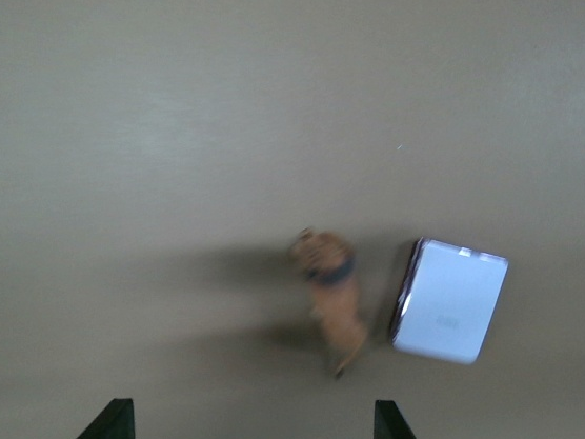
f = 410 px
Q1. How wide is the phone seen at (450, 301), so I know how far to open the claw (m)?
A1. roughly 0.074 meters

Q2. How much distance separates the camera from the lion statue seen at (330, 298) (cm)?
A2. That's 27.9 centimeters.

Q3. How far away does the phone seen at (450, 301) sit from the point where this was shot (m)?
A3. Looks like 0.313 meters.

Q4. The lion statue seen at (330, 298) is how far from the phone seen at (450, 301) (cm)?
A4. Around 10.3 centimeters.

